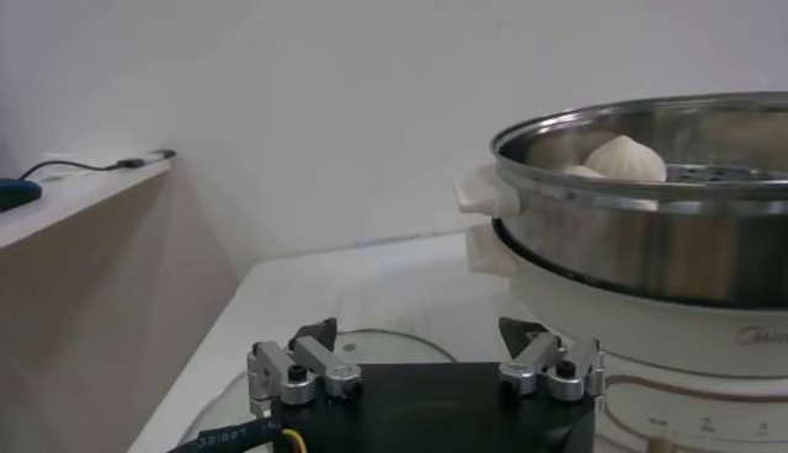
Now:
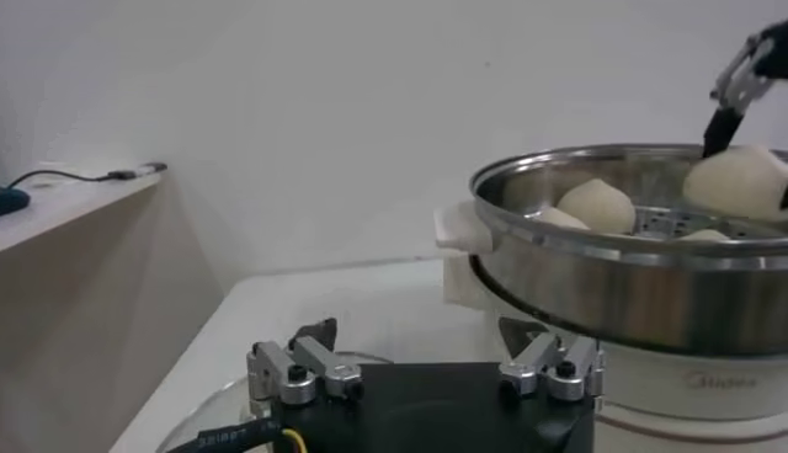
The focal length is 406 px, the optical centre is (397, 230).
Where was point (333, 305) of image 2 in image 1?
[352, 287]
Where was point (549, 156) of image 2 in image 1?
[574, 116]
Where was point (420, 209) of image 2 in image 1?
[434, 183]
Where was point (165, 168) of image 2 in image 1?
[174, 154]
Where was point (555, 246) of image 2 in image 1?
[588, 201]
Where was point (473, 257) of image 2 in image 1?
[497, 222]
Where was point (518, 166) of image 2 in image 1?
[541, 128]
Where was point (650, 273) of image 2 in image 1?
[691, 223]
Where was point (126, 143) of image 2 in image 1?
[133, 131]
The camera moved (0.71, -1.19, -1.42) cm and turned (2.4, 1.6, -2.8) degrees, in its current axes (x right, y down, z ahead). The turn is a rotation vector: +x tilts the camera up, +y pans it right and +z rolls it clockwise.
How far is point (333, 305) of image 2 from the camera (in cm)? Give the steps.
Same point in image 1: (352, 287)
Lens distortion: small
Without the rotation = (352, 287) rotated by (-2.4, -1.6, 2.8) degrees = (337, 302)
Disparity in x = 337 − 333 = 4 px, too small to triangulate
Estimated depth ≈ 61.8 cm
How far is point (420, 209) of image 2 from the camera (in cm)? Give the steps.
Same point in image 1: (434, 183)
Lens distortion: small
Without the rotation = (434, 183) rotated by (-2.4, -1.6, 2.8) degrees = (424, 202)
Disparity in y = 202 − 209 = -7 px, too small to triangulate
Estimated depth ≈ 70.6 cm
